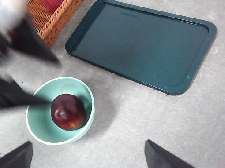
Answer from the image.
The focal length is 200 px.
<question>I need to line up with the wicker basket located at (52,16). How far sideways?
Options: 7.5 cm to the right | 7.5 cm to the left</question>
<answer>7.5 cm to the left</answer>
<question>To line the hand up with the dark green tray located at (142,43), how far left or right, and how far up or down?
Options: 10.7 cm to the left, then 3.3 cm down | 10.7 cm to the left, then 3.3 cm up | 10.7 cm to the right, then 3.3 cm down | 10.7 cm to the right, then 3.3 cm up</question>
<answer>10.7 cm to the right, then 3.3 cm up</answer>
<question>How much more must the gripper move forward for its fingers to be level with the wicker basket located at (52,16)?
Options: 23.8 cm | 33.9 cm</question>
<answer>33.9 cm</answer>
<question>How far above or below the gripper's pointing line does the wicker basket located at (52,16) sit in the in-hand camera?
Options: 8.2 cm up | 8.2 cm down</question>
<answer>8.2 cm up</answer>
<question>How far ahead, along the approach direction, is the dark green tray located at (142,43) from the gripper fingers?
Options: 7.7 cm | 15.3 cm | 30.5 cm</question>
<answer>30.5 cm</answer>
